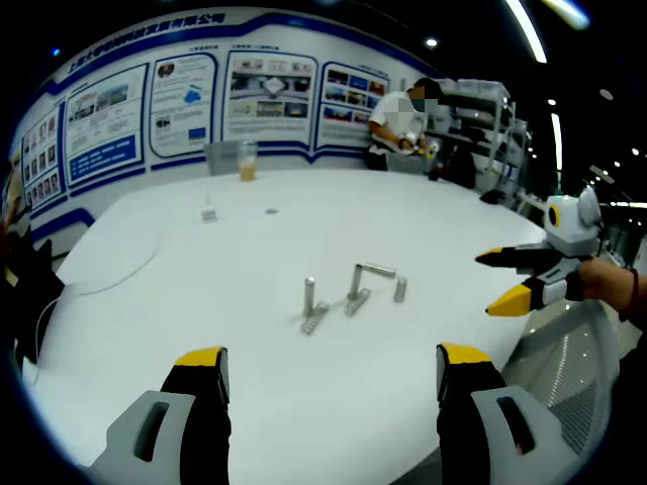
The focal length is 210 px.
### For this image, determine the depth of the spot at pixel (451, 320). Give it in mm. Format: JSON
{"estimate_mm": 279}

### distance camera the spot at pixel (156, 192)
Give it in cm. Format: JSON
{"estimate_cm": 70}

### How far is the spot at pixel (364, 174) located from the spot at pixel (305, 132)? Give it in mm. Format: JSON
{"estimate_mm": 1303}

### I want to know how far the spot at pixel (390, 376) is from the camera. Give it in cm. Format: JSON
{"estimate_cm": 20}

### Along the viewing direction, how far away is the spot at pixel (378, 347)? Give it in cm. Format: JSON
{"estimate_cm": 24}

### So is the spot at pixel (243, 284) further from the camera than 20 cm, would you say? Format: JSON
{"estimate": true}

